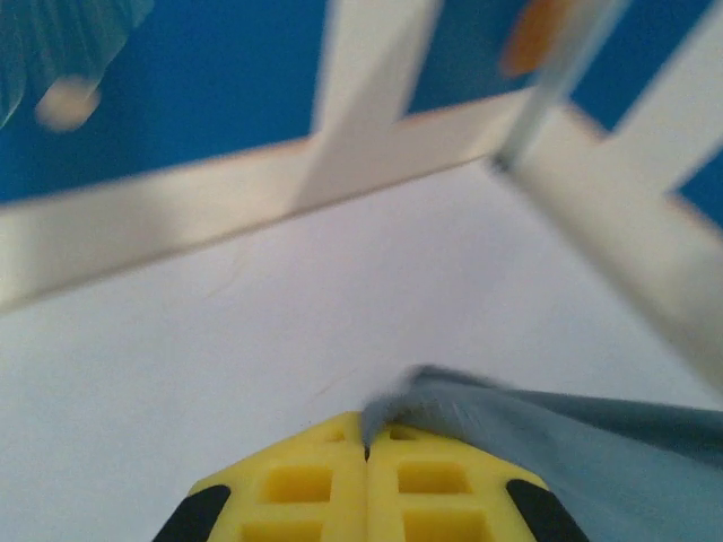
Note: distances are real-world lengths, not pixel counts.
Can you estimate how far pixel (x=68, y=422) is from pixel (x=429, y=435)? distance from pixel (x=429, y=435) to pixel (x=68, y=422) is roughly 440 mm
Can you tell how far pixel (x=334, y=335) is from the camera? The distance between the lens and pixel (x=334, y=335) is 506 mm.
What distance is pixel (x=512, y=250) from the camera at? Along the camera's viewing axis, pixel (x=512, y=250) is 645 mm out.
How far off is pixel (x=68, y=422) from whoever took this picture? In this image, the depth of pixel (x=68, y=422) is roughly 400 mm.
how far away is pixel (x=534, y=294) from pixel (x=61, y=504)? Measured point to point, pixel (x=61, y=504) and pixel (x=534, y=294) are 565 mm apart.
